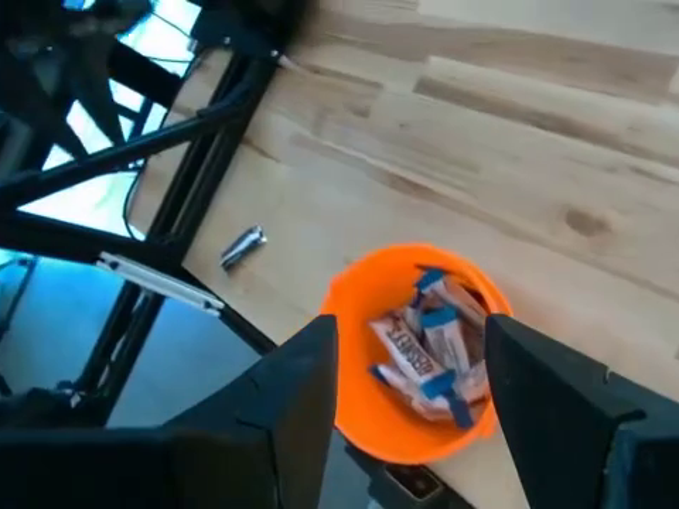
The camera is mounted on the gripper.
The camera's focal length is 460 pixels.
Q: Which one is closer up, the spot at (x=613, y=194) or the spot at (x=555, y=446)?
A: The spot at (x=555, y=446)
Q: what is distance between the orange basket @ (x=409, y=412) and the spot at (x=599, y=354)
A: 156 mm
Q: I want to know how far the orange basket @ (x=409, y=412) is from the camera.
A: 373 mm
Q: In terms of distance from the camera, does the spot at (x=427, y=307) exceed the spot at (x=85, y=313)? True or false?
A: False
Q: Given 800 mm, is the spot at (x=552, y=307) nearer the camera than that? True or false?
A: True
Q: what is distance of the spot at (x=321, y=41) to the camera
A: 588 mm
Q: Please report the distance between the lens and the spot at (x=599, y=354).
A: 342 mm
